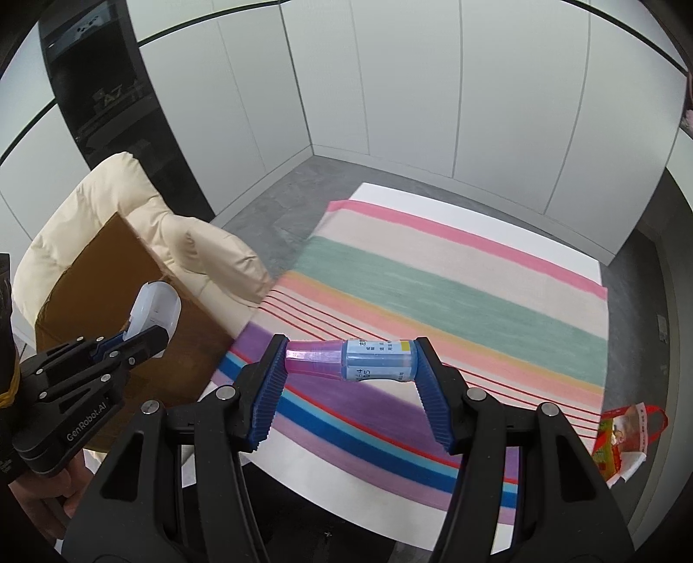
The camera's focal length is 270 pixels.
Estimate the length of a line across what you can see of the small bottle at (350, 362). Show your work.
Actual size ≈ 1.7 cm
Edges: (350, 380), (351, 339)
Size in the image = √((351 - 350)² + (380 - 339)²) = 41 px
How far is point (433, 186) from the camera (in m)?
1.238
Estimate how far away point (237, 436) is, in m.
0.060
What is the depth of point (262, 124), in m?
1.175
